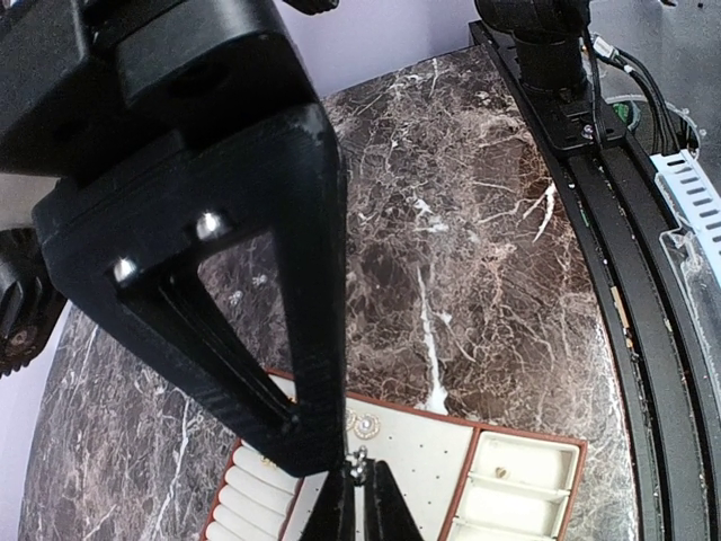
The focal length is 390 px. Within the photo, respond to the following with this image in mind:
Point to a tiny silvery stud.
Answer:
(358, 457)

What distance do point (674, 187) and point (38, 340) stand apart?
381 millimetres

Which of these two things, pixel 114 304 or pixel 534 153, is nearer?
pixel 114 304

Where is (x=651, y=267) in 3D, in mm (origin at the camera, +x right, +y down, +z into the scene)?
(200, -3, 203)

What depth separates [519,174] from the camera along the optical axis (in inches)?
11.26

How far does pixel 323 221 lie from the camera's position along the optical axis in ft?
0.204

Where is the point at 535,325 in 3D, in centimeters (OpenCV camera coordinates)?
(11.5, 3.3, 22.1)

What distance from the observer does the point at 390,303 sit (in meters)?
0.278

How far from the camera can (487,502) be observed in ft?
0.540

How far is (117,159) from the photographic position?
56 mm

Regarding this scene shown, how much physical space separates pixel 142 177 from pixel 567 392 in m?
0.225

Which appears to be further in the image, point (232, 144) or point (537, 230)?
point (537, 230)

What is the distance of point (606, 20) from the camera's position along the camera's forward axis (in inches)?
13.23

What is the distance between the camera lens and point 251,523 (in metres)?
0.207

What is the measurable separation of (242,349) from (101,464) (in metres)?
0.375

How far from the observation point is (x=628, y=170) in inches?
9.48

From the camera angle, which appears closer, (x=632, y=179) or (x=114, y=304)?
(x=114, y=304)

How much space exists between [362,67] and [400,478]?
1.670ft
